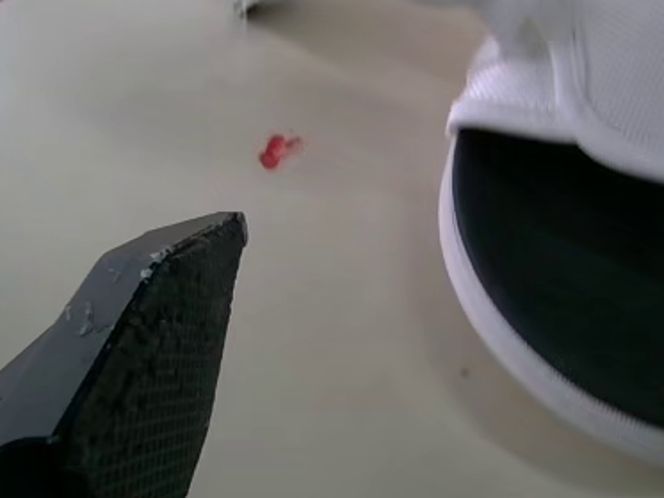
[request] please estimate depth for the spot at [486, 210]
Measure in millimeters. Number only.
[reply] 156
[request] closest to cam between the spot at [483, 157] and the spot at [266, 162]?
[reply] spot at [483, 157]
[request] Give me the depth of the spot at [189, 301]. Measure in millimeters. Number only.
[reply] 81
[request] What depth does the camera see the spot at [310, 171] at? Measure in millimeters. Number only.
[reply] 197
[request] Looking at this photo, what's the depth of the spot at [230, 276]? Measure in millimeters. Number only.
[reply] 99
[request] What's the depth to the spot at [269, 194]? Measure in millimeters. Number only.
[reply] 194
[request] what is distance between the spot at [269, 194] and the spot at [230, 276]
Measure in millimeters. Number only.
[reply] 98
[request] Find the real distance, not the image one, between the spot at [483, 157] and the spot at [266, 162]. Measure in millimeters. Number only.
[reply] 66
